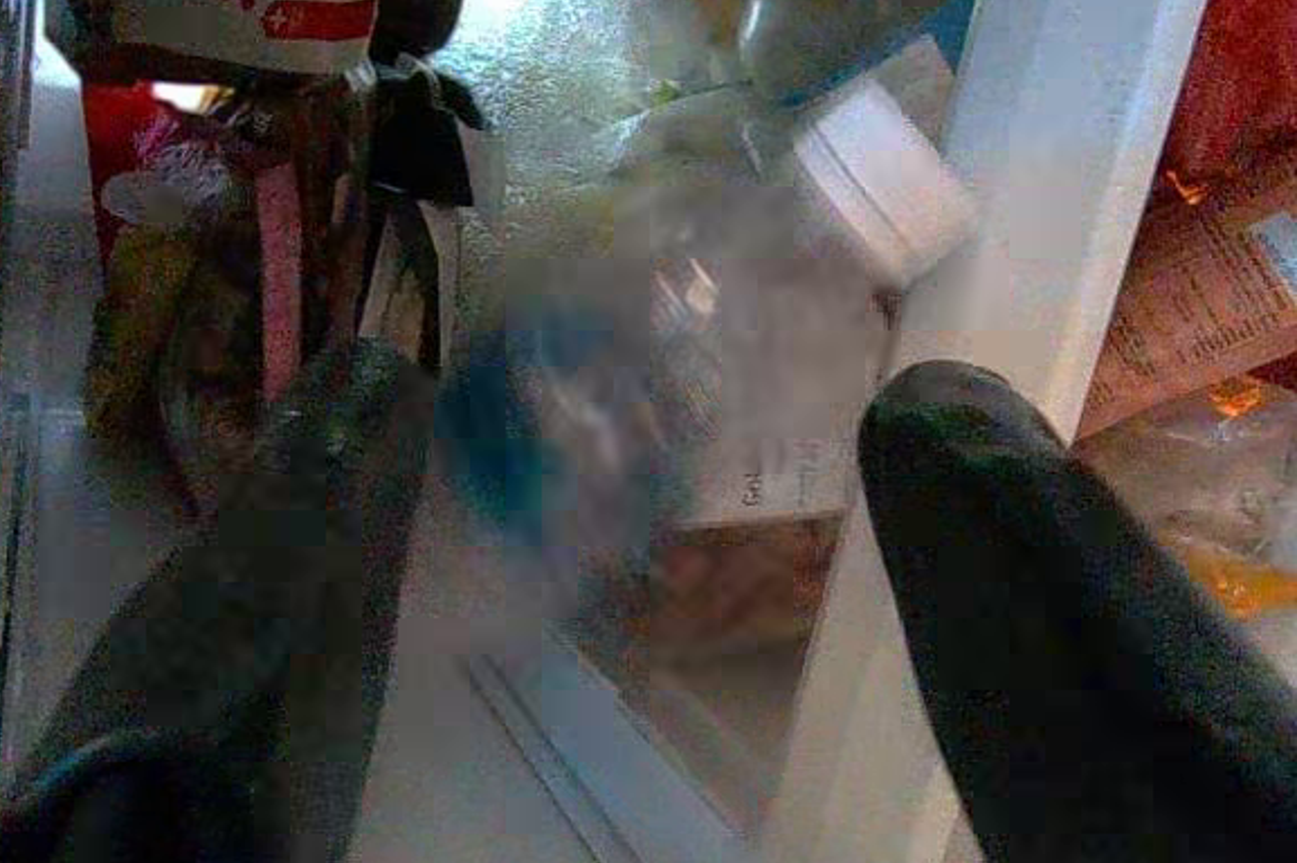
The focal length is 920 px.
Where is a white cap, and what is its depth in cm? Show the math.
Location: (884, 187)
Edges: (833, 221), (930, 141)
Size in the image = √((930 − 833)² + (221 − 141)²) = 126 px
Physical size ≈ 2.1 cm
Depth = focal length × physical size / size in the image = 920 × 2.1 / 126 = 15.3 cm
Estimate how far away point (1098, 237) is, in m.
0.139
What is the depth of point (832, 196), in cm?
15.6
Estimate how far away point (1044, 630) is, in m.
0.065
